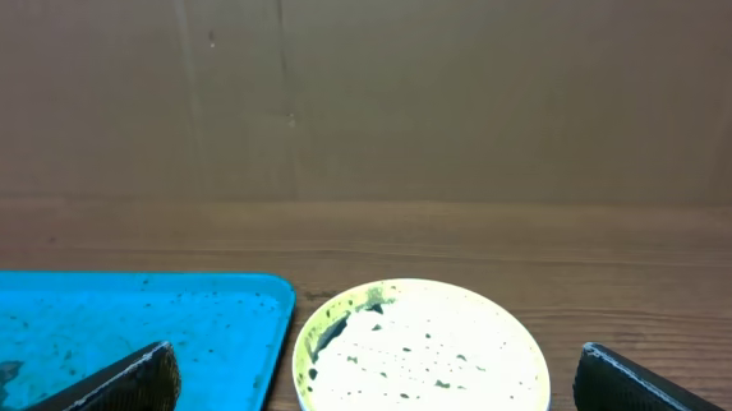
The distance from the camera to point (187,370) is 0.326 m.
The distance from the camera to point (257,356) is 0.338 m.
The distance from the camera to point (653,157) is 0.559 m.
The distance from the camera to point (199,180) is 0.647 m.
